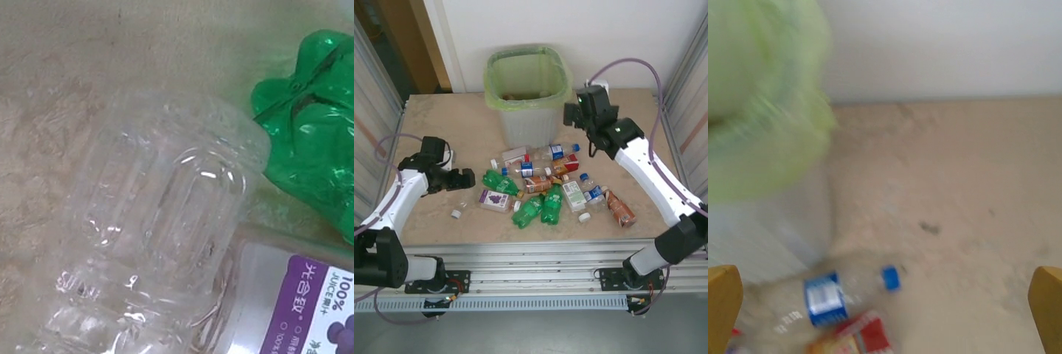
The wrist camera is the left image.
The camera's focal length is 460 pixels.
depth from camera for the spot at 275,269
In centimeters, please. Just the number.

17.4

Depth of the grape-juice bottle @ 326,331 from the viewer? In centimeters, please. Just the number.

18.1

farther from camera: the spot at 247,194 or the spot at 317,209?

spot at 317,209

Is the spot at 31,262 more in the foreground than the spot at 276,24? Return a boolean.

True

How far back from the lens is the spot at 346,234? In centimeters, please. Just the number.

19.7

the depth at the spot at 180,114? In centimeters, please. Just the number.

14.7

